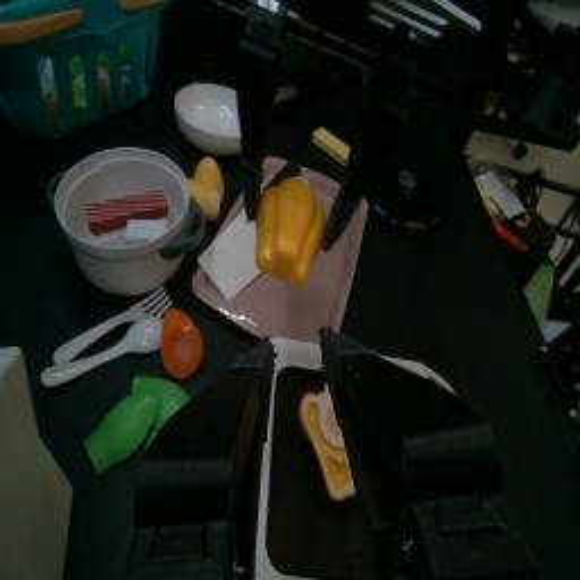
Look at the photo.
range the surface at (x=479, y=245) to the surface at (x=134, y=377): 16.8in
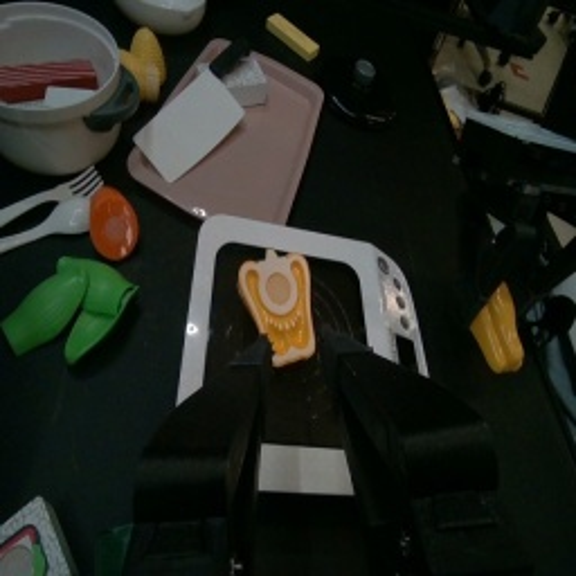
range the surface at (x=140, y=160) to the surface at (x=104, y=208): 2.7in
